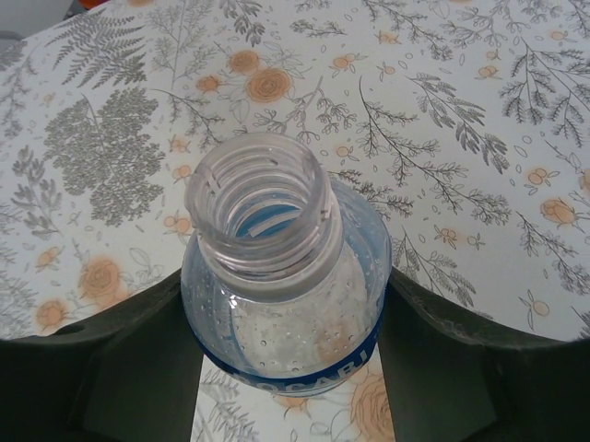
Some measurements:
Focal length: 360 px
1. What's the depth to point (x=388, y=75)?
11.8 in
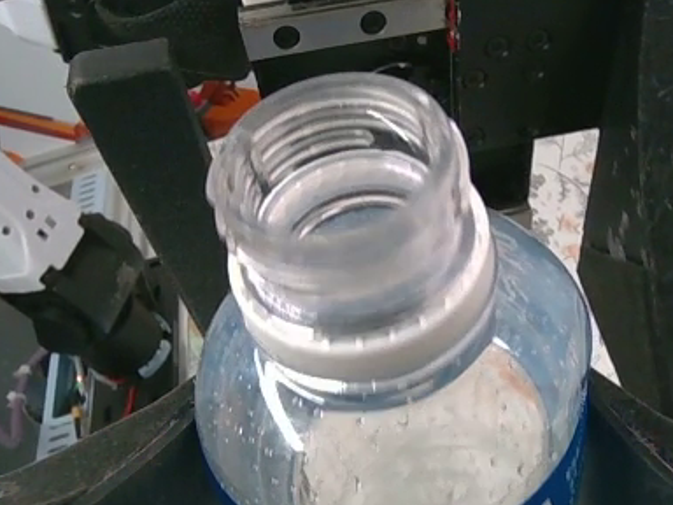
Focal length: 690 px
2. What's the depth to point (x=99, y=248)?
20.0 in
